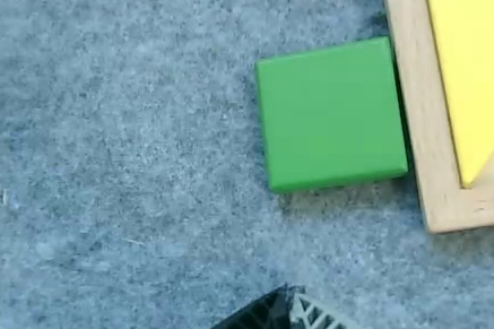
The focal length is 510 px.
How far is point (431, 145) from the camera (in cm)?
12.1
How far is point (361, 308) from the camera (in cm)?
12.8
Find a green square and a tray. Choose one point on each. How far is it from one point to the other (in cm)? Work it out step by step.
Green square: pixel (334, 113), depth: about 12.3 cm
Tray: pixel (435, 185), depth: about 12.0 cm
Offset across the image: about 3.0 cm
Depth offset = 12.3 - 12.0 = 0.3 cm
Straight-line distance = sqrt(offset across the image^2 + depth offset^2) = sqrt(3.0^2 + 0.3^2) = 3.0 cm
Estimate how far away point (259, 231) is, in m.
0.133
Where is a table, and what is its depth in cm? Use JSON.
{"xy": [84, 181], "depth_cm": 14.0}
